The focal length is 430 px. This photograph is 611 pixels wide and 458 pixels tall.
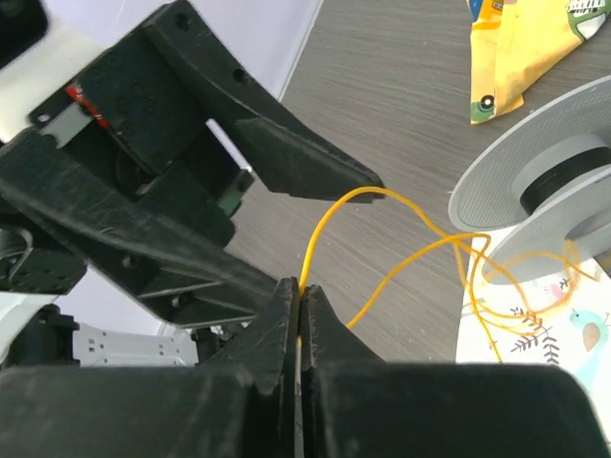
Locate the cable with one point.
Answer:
[416,255]

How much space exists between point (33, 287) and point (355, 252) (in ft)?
1.460

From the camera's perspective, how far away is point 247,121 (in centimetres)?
18.9

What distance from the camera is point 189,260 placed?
6.09 inches

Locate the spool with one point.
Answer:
(591,178)

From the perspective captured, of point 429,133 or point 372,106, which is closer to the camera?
point 429,133

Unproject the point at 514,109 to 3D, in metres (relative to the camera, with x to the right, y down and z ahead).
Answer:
(0.251, -0.143, 0.513)

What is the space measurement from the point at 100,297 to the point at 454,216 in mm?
771

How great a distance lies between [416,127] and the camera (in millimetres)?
609

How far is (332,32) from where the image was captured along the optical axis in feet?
2.524

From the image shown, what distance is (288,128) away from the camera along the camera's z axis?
0.184 meters

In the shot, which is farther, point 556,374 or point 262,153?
point 262,153

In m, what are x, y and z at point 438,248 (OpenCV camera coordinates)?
(0.172, 0.026, 0.555)

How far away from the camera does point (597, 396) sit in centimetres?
40.6

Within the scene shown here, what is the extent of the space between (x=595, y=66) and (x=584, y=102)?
0.683 feet

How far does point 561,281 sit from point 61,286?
461mm

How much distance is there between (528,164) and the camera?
1.156 feet

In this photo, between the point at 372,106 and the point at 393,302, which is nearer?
the point at 393,302

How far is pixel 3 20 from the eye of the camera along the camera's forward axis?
154 millimetres
